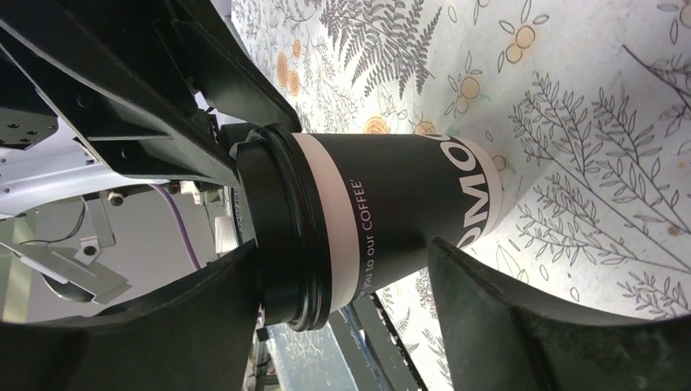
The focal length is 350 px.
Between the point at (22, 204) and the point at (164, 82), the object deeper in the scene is the point at (22, 204).
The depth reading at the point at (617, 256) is 5 inches.
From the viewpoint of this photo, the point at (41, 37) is 5 inches away.
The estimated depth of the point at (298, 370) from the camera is 24 inches.
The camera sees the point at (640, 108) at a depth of 5 inches.
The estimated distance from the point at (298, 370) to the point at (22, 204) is 18 inches.
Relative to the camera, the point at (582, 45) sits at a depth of 5 inches.
